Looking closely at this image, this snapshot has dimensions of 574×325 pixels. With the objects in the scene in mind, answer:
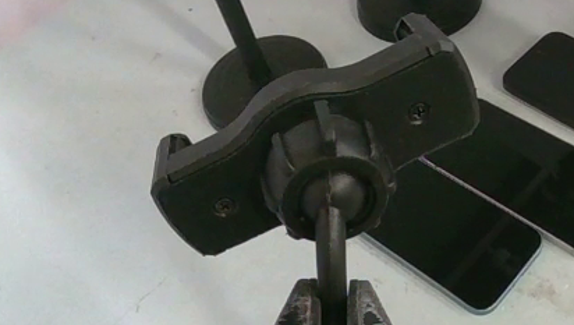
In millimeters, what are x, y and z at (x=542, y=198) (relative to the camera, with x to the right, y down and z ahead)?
(172, 24, 386)

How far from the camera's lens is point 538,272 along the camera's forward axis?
0.363 m

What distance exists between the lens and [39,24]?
697 mm

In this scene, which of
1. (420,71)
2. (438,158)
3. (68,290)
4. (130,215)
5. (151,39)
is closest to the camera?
(420,71)

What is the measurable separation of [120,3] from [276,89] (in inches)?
23.52

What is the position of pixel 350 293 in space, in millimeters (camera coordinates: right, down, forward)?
(14, 28, 126)

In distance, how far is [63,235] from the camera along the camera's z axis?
0.496m

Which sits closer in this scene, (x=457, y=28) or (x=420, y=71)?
(x=420, y=71)

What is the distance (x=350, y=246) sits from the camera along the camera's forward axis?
41.4cm

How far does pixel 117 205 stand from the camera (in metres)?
0.500

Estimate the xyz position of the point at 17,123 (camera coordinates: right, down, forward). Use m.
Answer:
(-0.254, -0.035, 0.601)

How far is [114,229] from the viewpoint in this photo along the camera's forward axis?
0.485m

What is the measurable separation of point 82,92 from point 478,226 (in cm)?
40.1

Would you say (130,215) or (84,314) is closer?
(84,314)

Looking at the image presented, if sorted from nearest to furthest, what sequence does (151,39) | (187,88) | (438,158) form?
(438,158) → (187,88) → (151,39)

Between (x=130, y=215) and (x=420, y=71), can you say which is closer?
(x=420, y=71)

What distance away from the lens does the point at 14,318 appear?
459 mm

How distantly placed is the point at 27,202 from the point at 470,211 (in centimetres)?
36.9

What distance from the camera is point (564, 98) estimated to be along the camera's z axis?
43.1 cm

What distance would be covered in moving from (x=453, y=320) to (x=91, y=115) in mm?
384

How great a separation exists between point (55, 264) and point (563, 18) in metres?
0.456

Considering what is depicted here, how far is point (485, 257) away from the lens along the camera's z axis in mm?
373

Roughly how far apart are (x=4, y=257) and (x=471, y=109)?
462 millimetres
